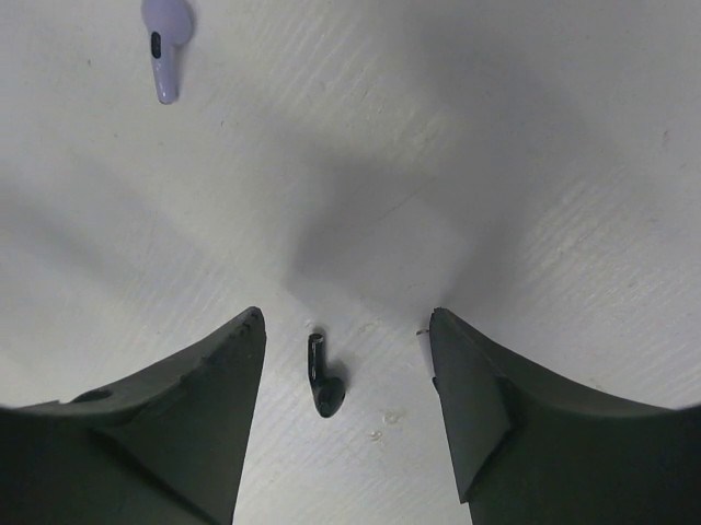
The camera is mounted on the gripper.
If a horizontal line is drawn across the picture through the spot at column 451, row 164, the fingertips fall below it.
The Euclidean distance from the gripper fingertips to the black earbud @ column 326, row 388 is 4 cm.
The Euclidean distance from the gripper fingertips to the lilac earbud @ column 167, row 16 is 12 cm.
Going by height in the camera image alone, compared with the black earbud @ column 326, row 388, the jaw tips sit higher.
